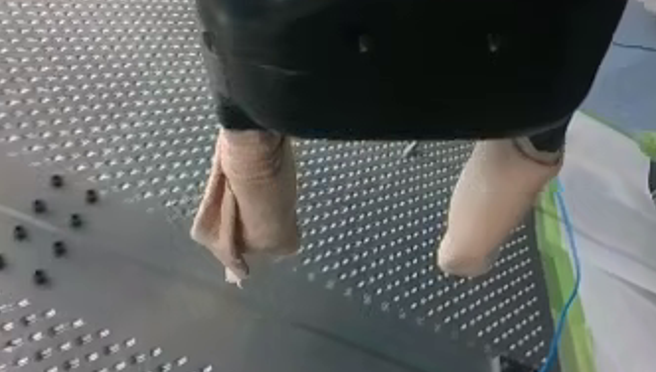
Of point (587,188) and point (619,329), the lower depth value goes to point (619,329).
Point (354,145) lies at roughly 29 inches from the camera.
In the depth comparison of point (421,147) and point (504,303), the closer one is point (504,303).
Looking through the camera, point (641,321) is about 31 inches away.
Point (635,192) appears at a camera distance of 41 inches.
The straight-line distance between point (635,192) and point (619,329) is 15 inches.
